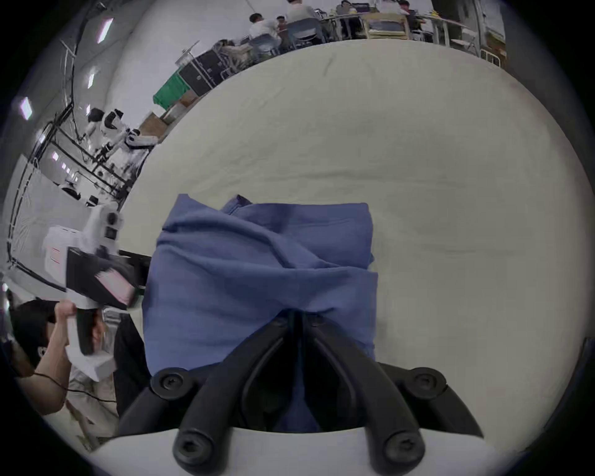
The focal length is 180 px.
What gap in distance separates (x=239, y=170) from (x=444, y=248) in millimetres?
268

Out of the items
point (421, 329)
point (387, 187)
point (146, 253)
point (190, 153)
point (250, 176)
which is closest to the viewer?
point (421, 329)

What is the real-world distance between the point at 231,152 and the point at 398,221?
0.29m

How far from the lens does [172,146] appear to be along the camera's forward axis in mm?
560

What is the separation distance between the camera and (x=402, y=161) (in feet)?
0.49

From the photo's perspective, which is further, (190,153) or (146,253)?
(190,153)

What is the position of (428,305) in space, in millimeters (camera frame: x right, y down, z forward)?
(95, 48, 99)

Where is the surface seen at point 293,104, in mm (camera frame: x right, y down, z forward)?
(-8, -260, 279)

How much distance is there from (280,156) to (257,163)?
0.04 m

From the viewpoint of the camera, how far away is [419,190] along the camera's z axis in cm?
13.2

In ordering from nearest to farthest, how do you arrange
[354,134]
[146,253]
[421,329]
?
[421,329] → [354,134] → [146,253]

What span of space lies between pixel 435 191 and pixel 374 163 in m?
0.07

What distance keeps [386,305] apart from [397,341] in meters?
0.03

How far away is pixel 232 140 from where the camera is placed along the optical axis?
0.30m

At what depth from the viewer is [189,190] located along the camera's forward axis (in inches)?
11.59

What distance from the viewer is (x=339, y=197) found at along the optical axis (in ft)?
0.53

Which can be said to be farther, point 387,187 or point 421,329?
point 387,187

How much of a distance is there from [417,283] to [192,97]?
842.9 centimetres

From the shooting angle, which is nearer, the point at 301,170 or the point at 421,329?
the point at 421,329

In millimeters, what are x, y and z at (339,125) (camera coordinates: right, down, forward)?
(57, -153, 204)

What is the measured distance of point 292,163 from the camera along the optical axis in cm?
20.5

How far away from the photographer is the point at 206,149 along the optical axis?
0.34 metres

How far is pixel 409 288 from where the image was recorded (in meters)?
0.11
